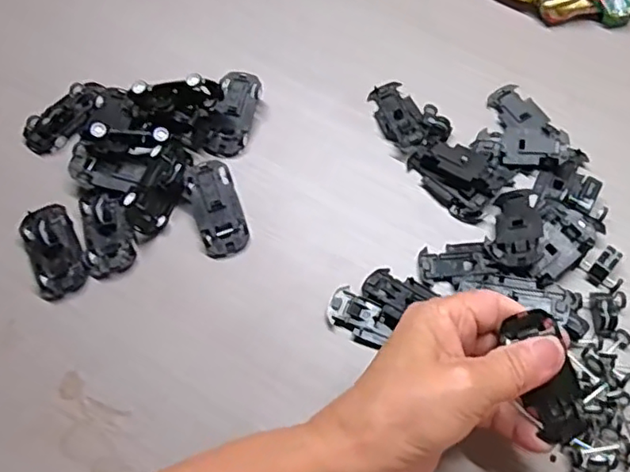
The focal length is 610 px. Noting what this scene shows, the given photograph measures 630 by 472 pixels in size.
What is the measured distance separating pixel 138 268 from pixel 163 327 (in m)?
0.045

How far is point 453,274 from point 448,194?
0.059 meters

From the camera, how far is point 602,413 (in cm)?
33.5

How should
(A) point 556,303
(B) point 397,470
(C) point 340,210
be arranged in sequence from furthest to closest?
1. (C) point 340,210
2. (A) point 556,303
3. (B) point 397,470

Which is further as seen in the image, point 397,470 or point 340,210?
point 340,210

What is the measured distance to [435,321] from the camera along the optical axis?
0.980ft

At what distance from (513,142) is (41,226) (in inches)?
12.73

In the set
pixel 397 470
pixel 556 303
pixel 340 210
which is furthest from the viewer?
pixel 340 210

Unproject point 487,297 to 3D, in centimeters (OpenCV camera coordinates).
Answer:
(9.3, 3.2, 31.7)

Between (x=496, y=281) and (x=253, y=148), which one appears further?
(x=253, y=148)

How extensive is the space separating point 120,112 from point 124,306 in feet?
0.482

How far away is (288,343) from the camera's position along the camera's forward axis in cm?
37.9

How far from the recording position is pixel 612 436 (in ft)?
1.079

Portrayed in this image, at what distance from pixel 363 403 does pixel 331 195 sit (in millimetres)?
180

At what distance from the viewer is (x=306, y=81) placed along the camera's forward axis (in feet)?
1.561

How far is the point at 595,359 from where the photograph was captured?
353mm

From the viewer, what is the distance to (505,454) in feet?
1.107

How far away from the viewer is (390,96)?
1.493ft

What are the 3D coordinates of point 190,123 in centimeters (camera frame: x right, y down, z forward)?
(-8.6, -8.1, 43.8)

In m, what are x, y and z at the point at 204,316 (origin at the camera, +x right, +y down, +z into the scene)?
(-0.066, 0.048, 0.391)

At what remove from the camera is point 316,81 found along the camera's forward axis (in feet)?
1.558

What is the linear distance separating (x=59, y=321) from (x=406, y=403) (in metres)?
0.234
